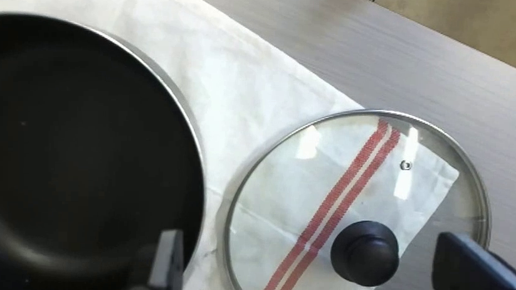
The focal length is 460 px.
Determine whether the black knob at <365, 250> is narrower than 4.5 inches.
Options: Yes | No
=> Yes
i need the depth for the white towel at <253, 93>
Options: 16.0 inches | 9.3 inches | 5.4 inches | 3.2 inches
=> 16.0 inches
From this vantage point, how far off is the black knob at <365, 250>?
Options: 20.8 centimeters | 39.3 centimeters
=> 39.3 centimeters
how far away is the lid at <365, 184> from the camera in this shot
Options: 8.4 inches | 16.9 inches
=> 16.9 inches
